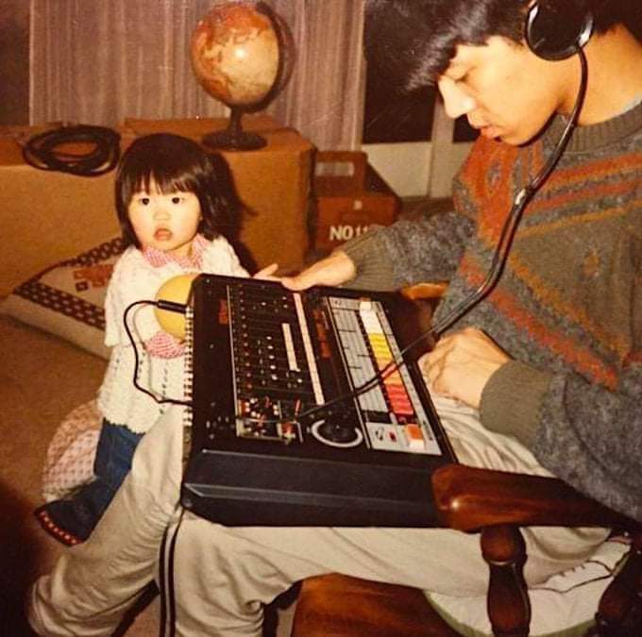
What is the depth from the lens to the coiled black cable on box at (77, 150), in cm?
255.5
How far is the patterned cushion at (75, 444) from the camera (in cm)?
184.3
